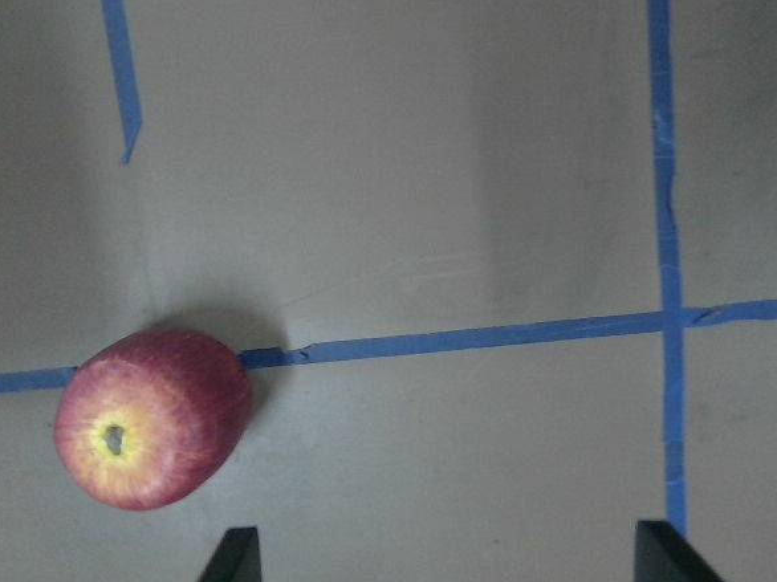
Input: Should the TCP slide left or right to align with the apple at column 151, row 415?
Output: left
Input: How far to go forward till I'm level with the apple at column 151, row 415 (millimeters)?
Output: 88
